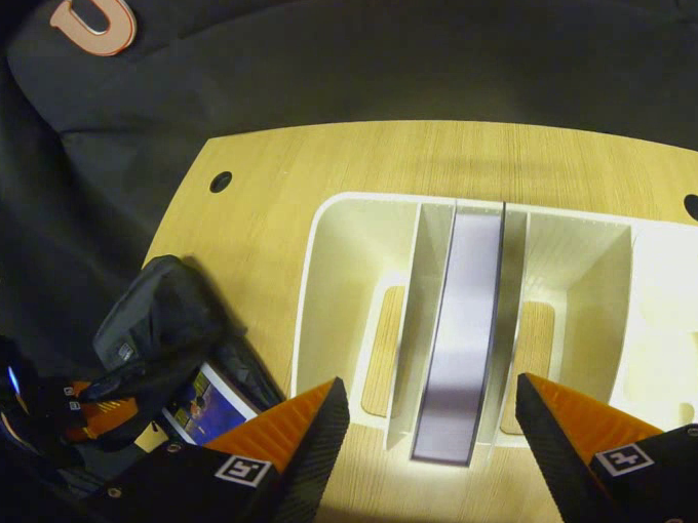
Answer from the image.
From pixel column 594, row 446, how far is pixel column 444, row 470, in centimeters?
31

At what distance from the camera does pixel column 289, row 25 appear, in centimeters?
31

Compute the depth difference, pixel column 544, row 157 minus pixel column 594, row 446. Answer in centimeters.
34

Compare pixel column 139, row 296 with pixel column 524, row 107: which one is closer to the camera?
pixel column 524, row 107

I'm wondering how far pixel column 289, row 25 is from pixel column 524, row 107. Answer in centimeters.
35

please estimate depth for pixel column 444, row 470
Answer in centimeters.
29

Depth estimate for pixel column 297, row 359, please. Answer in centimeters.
26

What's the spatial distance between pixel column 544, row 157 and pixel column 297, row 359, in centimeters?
44

